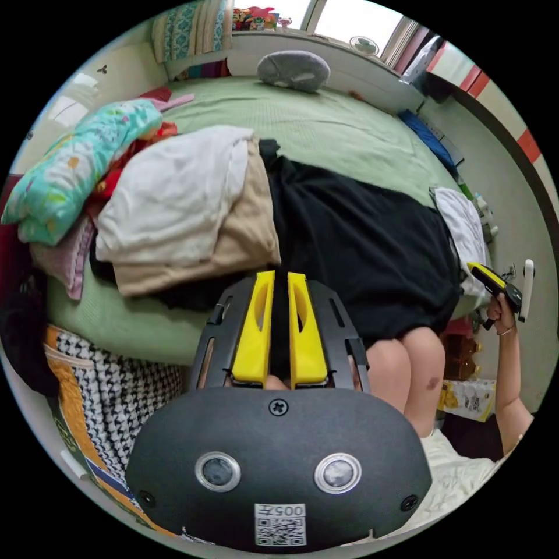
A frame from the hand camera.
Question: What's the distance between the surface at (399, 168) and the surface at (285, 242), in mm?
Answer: The Euclidean distance from the surface at (399, 168) to the surface at (285, 242) measures 594 millimeters.

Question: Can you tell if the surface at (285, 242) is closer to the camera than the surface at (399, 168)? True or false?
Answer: true

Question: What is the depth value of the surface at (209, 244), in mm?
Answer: The camera is separated from the surface at (209, 244) by 197 millimeters.

